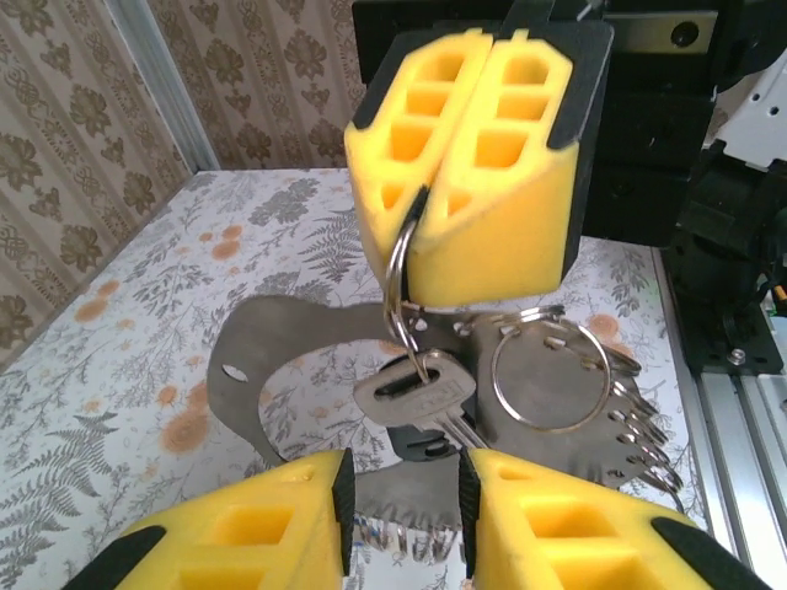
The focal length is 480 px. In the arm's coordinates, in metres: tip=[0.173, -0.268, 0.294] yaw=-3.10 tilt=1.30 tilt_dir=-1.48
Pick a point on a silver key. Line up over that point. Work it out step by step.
Silver key: at (418, 391)
Going straight down, the gripper lands: below the image
Error right in the image ~ 0.004 m
Error up in the image ~ 0.018 m
Image right, in the arm's axes = (cos(yaw), sin(yaw)) = (cos(-3.10), sin(-3.10)) = (-0.999, -0.042)
Image up, in the arm's axes = (-sin(yaw), cos(yaw)) = (0.042, -0.999)
Move = error right * image right + error up * image up = 0.004 * (-0.999, -0.042) + 0.018 * (0.042, -0.999) = (-0.003, -0.018) m
Goal = tip + move = (0.173, -0.268) + (-0.003, -0.018) = (0.170, -0.286) m
Distance to move = sqrt((-0.003)**2 + (-0.018)**2) = 0.018 m
Already lined up (within 0.02 m)? 0.018 < 0.02, so yes
